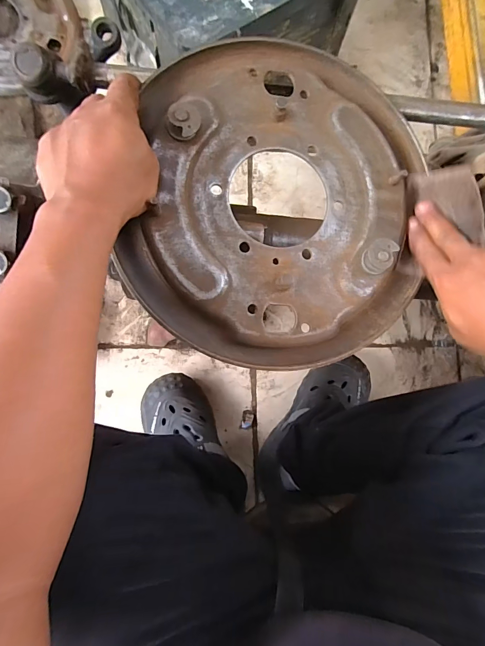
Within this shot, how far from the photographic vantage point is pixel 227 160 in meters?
0.311

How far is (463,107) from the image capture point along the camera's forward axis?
1.161ft

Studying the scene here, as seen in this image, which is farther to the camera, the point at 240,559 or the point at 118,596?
the point at 240,559

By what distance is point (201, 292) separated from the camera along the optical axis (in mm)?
298

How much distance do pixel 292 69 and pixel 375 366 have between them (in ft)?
1.667

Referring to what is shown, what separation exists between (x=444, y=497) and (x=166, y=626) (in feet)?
0.801

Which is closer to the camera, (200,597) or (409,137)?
(200,597)

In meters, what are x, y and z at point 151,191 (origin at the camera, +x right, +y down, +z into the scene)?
(-0.073, -0.106, 0.280)

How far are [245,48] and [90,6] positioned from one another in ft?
1.959

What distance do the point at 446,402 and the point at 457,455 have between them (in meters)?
0.058

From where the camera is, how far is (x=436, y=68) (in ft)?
2.436

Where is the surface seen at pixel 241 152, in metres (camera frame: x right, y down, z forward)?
(-0.001, -0.153, 0.313)

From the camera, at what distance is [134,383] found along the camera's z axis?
63.2 cm

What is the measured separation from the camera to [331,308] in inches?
12.42

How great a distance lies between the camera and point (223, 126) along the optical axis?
31.2 cm

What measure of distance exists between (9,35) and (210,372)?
0.728m

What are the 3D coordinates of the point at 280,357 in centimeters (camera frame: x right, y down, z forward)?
(3.5, 3.2, 32.1)

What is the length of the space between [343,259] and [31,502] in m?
0.287

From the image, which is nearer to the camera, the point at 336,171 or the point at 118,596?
the point at 118,596

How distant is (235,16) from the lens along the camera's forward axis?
492mm

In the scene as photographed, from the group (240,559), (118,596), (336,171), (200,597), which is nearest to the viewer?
(118,596)

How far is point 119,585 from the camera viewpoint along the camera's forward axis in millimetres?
219

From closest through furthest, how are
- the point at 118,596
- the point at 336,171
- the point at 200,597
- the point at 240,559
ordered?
the point at 118,596
the point at 200,597
the point at 240,559
the point at 336,171
